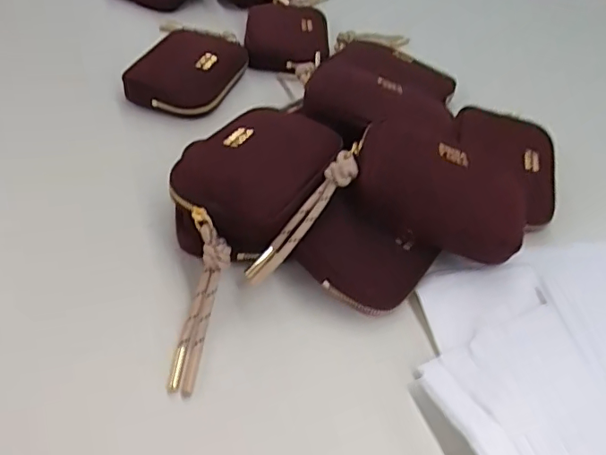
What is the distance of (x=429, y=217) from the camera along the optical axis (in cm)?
34.9

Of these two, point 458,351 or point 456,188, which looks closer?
point 458,351

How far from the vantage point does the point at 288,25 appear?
549mm

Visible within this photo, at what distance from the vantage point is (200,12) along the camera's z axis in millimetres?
613

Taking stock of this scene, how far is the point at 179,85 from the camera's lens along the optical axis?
477mm

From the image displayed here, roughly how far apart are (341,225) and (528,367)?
0.132 meters

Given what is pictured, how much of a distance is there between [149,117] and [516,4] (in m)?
0.651

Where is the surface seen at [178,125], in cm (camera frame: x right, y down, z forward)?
(-10.6, -8.7, 46.3)

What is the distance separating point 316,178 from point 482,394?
0.158 m

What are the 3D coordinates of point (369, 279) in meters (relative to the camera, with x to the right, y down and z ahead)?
(0.041, 0.032, 0.331)

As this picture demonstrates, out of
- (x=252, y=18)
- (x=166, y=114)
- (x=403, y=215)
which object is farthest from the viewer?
(x=252, y=18)

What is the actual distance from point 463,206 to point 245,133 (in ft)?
0.500

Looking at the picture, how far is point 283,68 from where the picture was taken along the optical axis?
52.1 cm

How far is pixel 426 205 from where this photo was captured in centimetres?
34.9

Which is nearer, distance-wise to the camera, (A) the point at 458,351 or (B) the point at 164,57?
(A) the point at 458,351

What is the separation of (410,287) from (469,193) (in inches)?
3.07

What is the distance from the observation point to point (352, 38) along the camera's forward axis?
21.56 inches

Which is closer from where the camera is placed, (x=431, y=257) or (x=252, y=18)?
(x=431, y=257)

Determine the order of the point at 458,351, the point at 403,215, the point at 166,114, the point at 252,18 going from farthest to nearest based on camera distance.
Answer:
the point at 252,18
the point at 166,114
the point at 403,215
the point at 458,351

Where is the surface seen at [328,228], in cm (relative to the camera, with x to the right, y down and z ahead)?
(1.5, 0.1, 33.1)

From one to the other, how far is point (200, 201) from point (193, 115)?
0.521ft

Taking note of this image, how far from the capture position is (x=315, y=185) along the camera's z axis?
0.340m

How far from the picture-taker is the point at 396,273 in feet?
1.107
